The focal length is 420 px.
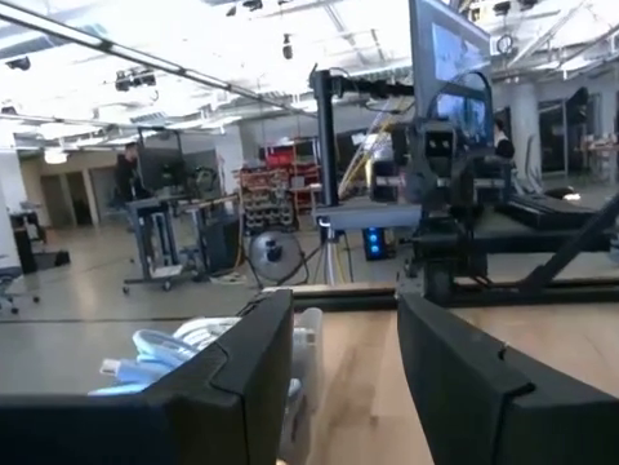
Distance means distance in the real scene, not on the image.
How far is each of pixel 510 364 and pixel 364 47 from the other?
15.566ft

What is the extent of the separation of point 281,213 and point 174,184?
4.112ft

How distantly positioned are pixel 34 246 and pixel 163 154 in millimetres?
1877

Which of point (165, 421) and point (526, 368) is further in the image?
point (526, 368)

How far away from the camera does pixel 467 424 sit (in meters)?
0.069

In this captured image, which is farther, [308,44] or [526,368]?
[308,44]

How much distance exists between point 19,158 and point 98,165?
2.745 feet

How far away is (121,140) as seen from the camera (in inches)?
186.61

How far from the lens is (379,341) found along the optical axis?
1.654 ft

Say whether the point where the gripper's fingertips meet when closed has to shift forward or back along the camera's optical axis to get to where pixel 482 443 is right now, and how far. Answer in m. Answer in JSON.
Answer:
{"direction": "back", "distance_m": 0.045}

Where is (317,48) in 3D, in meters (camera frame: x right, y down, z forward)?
(0.088, -1.895, 4.316)

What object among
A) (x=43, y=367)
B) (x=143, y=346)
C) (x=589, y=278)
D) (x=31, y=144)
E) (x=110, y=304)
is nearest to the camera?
(x=143, y=346)

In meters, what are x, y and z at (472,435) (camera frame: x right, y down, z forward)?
(0.027, 0.033, 0.067)

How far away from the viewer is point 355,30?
4.215 meters

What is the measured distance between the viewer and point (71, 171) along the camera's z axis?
4902 mm

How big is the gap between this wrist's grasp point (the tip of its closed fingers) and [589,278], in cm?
58.1

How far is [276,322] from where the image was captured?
8.6 cm

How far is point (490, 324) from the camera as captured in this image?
0.501 m

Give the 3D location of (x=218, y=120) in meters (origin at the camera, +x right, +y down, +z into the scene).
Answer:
(-1.005, -1.234, 4.629)

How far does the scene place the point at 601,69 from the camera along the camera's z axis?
12.822ft

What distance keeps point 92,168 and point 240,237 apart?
2246 mm

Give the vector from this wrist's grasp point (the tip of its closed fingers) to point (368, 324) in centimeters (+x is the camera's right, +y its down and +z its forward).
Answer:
(6.8, 10.1, 44.0)

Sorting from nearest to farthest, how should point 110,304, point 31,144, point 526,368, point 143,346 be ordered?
1. point 526,368
2. point 143,346
3. point 110,304
4. point 31,144

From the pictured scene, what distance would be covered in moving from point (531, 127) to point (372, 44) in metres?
1.786

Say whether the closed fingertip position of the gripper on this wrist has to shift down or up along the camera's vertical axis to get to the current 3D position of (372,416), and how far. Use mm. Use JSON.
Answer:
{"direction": "down", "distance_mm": 148}

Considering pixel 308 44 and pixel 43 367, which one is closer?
pixel 43 367

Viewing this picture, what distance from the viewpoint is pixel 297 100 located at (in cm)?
453.8
